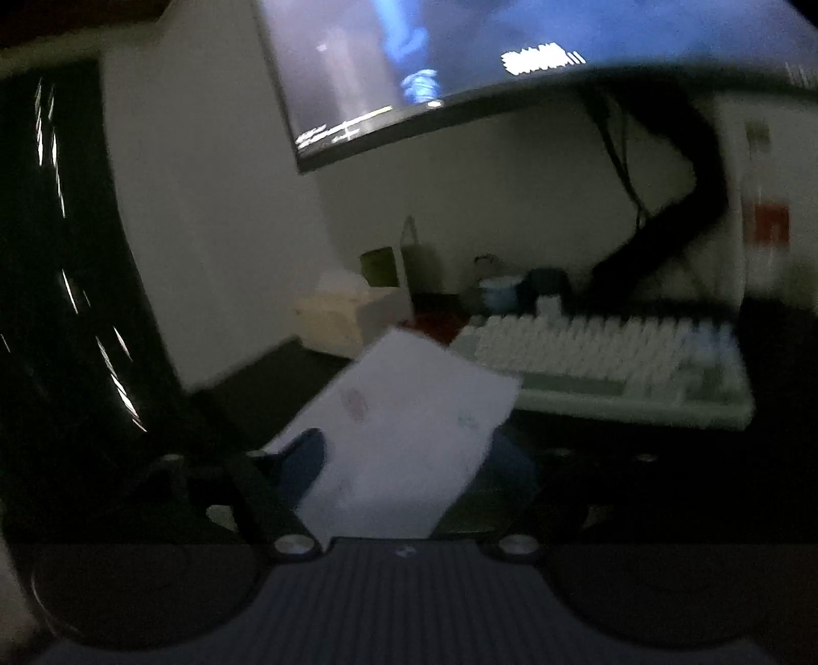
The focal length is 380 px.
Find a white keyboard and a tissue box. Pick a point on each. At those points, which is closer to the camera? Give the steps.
White keyboard: at (613, 369), depth ≈ 29.2 cm
Tissue box: at (347, 317), depth ≈ 45.3 cm
Depths: 29.2 < 45.3
Answer: white keyboard
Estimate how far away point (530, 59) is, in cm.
22.4
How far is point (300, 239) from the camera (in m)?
0.777
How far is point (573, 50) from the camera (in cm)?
20.3
